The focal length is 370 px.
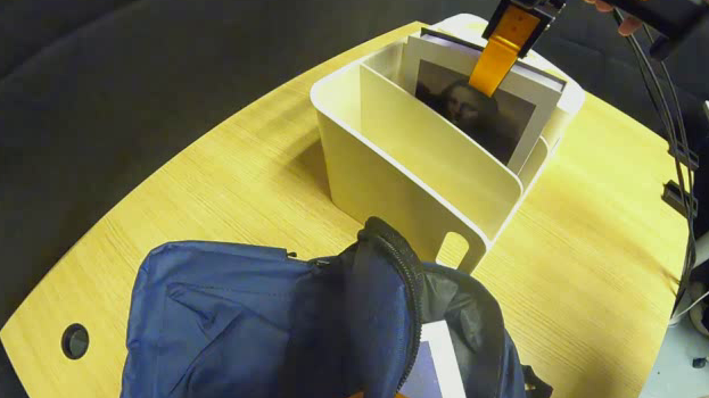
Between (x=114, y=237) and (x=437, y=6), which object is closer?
(x=114, y=237)

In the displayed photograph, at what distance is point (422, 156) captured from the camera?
0.432 meters

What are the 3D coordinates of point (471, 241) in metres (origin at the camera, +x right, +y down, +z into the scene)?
(0.109, 0.043, 0.323)

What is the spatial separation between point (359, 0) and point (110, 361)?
0.767m

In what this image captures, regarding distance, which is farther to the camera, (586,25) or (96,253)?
(586,25)

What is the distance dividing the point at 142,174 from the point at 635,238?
0.764 meters

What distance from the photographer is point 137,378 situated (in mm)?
242

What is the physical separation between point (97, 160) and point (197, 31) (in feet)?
0.747

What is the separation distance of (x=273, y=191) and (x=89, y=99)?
288 mm

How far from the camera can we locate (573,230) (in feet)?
1.476

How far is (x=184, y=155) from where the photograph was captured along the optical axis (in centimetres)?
53.9

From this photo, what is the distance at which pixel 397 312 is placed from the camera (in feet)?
0.420

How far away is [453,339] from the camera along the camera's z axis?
32.8cm

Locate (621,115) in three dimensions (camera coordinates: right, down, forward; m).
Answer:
(0.573, -0.237, 0.624)

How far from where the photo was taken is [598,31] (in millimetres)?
843

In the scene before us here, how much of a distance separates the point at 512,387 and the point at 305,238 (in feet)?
1.031

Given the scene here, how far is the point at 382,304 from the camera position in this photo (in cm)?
13.3

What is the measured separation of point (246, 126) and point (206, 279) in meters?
0.348

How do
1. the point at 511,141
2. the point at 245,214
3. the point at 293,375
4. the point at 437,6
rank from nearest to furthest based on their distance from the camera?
the point at 293,375, the point at 511,141, the point at 245,214, the point at 437,6

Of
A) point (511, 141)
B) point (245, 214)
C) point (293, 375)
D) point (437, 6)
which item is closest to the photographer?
point (293, 375)

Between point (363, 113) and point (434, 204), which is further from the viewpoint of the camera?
point (363, 113)

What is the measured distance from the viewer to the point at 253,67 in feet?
1.761

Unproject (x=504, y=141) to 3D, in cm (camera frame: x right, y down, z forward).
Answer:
(15.6, -7.3, 35.8)
